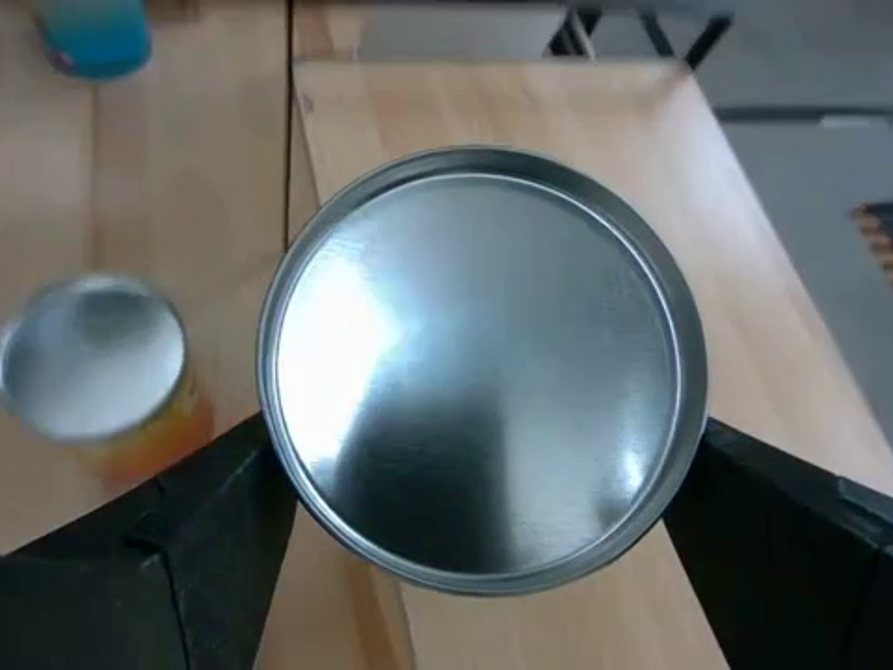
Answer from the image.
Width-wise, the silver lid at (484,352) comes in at 6.5 centimeters.
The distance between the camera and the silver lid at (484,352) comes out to 8.9 centimeters.
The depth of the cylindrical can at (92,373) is 22.7 centimeters.
